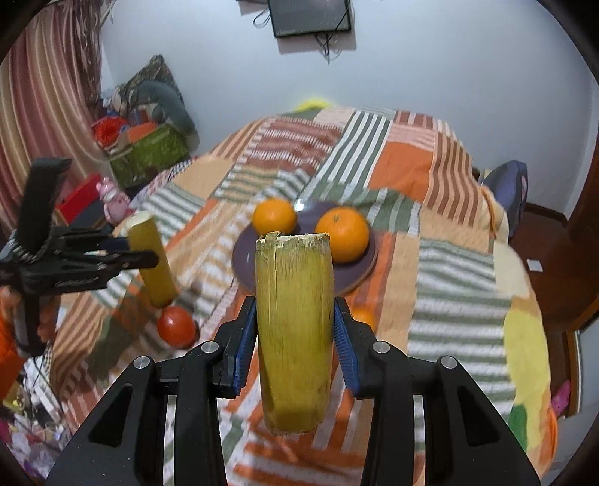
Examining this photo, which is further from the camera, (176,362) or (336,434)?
(336,434)

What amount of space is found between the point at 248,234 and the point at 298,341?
0.857ft

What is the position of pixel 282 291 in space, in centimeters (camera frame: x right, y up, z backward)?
(-0.4, -1.8, -9.5)

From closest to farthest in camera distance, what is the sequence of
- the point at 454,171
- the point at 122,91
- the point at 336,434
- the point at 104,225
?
the point at 336,434 < the point at 454,171 < the point at 104,225 < the point at 122,91

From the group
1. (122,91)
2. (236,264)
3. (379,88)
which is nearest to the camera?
(236,264)

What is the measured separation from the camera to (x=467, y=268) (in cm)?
23.8

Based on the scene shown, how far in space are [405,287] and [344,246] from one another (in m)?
0.082

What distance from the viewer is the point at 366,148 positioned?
454 mm

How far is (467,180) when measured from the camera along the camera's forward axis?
0.387m

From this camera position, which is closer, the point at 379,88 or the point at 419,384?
the point at 419,384

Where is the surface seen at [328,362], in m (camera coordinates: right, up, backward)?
(0.018, -0.057, -0.103)

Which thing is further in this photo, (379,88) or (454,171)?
(379,88)

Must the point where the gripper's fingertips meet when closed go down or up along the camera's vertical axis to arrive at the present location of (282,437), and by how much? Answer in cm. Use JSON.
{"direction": "down", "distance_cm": 11.9}

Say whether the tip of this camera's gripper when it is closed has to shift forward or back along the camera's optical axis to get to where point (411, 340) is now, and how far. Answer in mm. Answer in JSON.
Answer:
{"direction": "forward", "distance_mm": 70}

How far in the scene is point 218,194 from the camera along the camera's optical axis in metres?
0.456

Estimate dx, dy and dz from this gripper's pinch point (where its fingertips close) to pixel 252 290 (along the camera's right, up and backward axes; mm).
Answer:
(-48, -13, -138)

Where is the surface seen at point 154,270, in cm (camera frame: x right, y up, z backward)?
(-14.4, -2.4, -21.1)

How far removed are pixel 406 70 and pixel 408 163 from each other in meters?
0.917

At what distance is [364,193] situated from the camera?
0.385m

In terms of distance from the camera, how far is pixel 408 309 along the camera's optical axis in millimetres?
210

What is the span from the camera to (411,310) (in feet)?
0.686

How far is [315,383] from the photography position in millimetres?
97

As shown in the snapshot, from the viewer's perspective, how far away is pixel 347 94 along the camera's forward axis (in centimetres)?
102.4

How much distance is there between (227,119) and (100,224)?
1014mm

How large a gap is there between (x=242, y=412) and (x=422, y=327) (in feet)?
0.639

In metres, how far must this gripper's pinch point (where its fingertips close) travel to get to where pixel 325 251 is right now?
0.048

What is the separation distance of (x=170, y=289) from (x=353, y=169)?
0.380 meters
